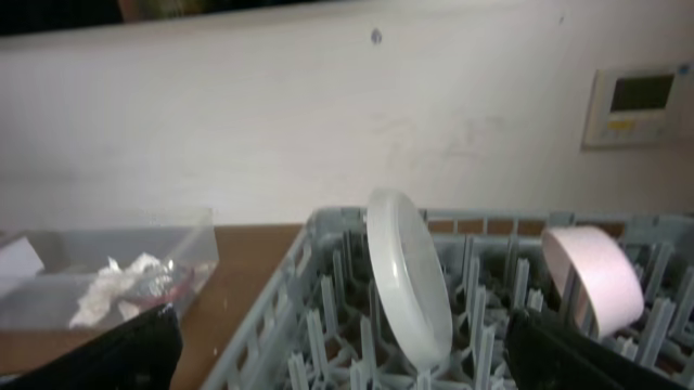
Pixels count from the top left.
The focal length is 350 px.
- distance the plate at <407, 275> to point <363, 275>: 24 cm
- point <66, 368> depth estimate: 6 cm
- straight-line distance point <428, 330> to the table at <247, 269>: 37 cm
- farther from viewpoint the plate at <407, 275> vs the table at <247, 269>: the table
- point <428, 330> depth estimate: 29 cm
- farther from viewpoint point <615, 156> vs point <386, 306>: point <615, 156>
